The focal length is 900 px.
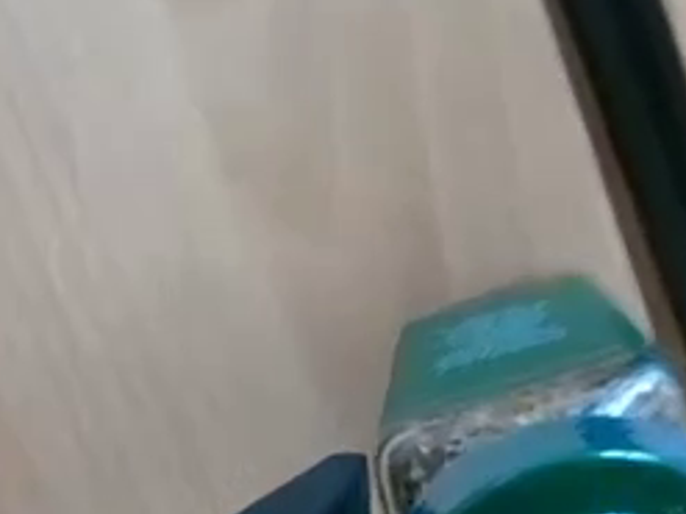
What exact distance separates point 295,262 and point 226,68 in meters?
0.04

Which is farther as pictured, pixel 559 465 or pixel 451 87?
pixel 451 87

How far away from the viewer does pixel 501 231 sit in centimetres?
18.5

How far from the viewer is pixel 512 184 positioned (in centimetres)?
18.4

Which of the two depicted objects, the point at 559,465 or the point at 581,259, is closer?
the point at 559,465

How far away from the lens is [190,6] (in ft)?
0.61

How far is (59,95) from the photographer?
0.19m

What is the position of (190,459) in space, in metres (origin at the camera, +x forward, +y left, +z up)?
(0.200, 0.032, -0.044)

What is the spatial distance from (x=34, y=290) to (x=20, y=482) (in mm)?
43

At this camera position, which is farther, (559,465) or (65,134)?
(65,134)

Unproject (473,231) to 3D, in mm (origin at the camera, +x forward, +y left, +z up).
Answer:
(186, -27, 5)

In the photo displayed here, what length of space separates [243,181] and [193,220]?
0.043 ft

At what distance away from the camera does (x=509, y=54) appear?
0.591ft

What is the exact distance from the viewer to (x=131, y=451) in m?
0.20

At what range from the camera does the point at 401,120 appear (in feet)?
0.61

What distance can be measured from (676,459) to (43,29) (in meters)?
0.15

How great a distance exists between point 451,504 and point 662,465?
21 mm

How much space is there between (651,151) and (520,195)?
34mm

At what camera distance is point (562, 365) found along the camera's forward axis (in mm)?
119

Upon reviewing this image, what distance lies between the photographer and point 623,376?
0.11m

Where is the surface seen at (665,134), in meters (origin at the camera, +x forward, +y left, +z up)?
(0.194, -0.072, 0.027)
